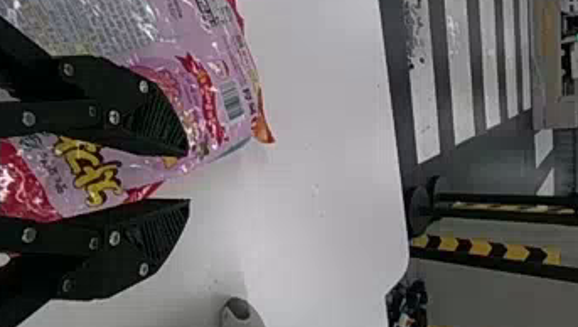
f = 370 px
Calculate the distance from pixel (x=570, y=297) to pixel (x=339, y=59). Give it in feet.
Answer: 7.0 feet
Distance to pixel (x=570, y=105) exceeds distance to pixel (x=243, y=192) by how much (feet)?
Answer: 16.4 feet
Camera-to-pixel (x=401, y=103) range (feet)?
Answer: 7.4 feet
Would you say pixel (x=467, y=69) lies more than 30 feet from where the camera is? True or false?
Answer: false
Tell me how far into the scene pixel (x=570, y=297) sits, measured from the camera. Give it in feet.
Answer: 6.0 feet
